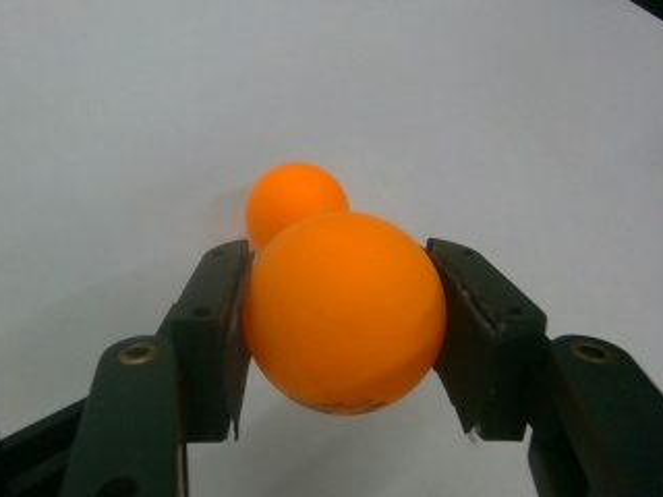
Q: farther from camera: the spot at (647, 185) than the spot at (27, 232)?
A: Yes
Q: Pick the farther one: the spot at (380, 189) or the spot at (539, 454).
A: The spot at (380, 189)
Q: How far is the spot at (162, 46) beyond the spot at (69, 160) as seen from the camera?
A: 5.8cm
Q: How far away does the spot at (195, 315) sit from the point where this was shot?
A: 7.1cm
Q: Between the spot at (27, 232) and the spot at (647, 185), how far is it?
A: 32.3cm
